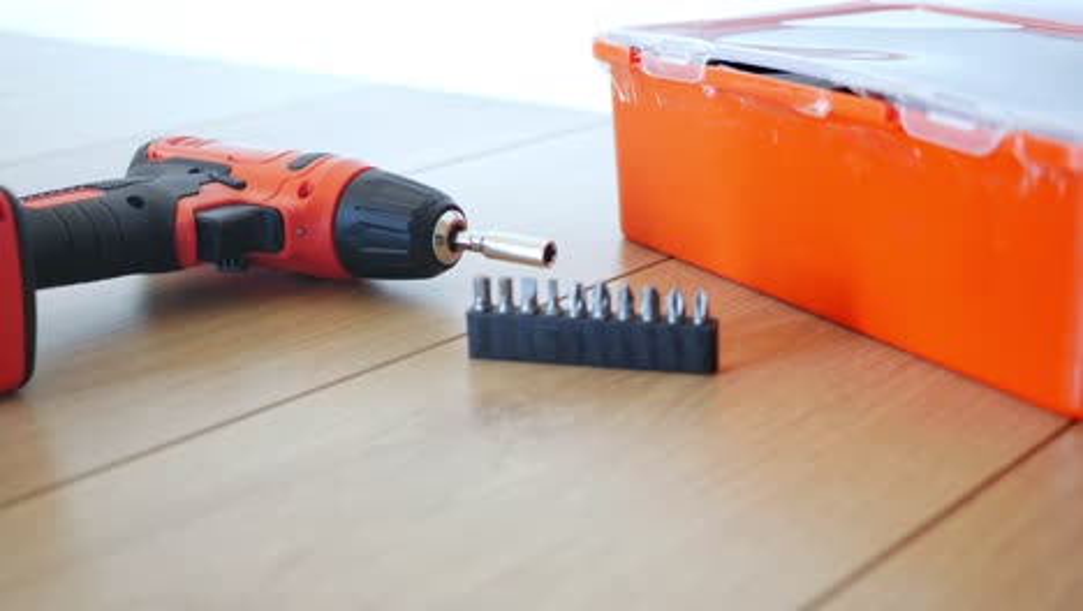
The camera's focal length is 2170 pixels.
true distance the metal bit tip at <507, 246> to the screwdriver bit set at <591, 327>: 0.074 metres
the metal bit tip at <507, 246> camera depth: 0.809 metres
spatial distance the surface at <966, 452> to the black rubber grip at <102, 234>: 0.324 metres
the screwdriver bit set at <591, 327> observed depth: 0.748 metres
